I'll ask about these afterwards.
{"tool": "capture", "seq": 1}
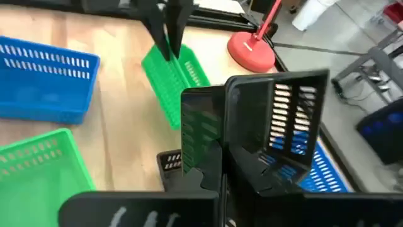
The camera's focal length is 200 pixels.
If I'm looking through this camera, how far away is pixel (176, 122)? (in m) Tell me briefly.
It's roughly 0.30 metres from the lens.
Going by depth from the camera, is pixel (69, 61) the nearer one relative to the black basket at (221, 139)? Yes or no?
No
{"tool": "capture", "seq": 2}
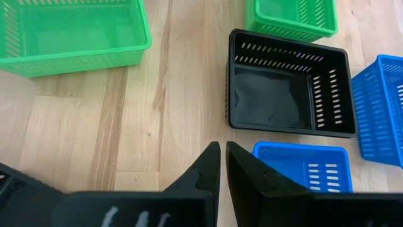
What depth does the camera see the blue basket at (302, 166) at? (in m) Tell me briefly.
The camera is 0.27 metres from the blue basket at (302, 166).
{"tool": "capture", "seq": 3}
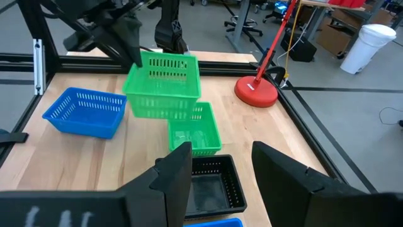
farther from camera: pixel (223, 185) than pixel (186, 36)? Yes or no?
No
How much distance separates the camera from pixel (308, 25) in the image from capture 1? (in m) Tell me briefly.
I'd estimate 2.86 metres.
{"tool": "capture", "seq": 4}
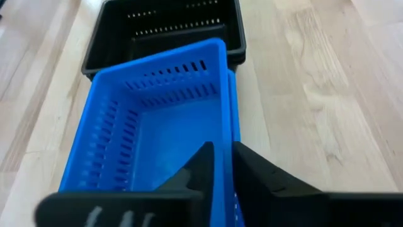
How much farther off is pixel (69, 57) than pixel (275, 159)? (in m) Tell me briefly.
Around 0.12 metres deeper.
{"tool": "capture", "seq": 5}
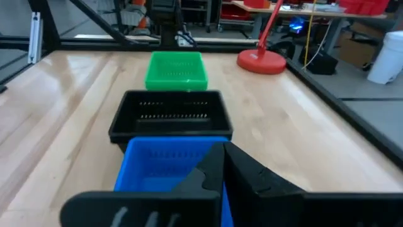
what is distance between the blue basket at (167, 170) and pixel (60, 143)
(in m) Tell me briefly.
Straight line: 0.19 metres.
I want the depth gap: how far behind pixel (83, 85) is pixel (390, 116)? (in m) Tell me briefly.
1.44 metres behind.
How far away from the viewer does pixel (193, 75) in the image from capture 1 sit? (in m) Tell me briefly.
It's 0.39 metres away.
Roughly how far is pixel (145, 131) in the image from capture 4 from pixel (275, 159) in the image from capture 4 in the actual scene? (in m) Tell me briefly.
It's about 0.13 metres.
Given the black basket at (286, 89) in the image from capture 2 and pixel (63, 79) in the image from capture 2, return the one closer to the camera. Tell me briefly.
Pixel (63, 79) in the image from capture 2, it seems.
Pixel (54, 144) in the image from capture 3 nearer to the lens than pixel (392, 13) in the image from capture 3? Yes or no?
Yes
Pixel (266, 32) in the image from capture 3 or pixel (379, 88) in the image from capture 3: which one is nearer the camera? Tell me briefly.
I'd say pixel (379, 88) in the image from capture 3.
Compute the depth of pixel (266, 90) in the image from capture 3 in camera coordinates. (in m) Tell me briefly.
I'd say 0.68 metres.
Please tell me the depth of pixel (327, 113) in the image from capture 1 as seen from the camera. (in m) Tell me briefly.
Maybe 2.03 metres.
